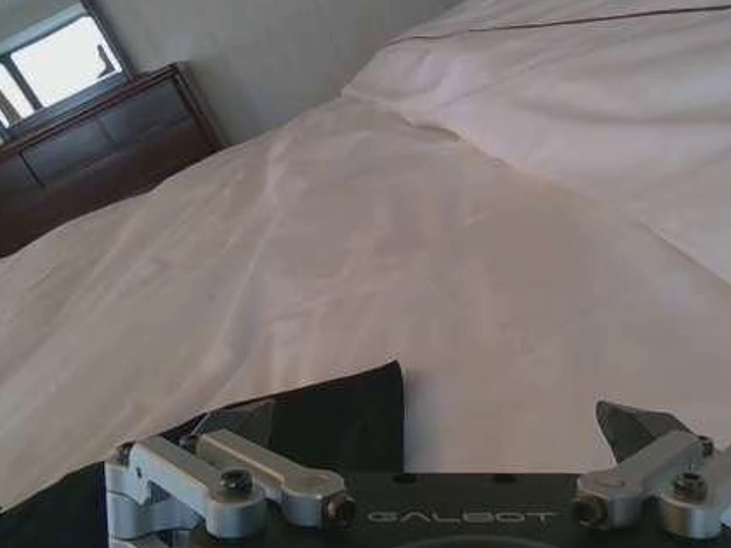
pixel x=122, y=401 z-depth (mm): 530
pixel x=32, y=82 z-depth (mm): 3267
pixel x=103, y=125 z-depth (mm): 2961
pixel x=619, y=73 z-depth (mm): 431
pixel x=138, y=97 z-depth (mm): 2943
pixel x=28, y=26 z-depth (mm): 3189
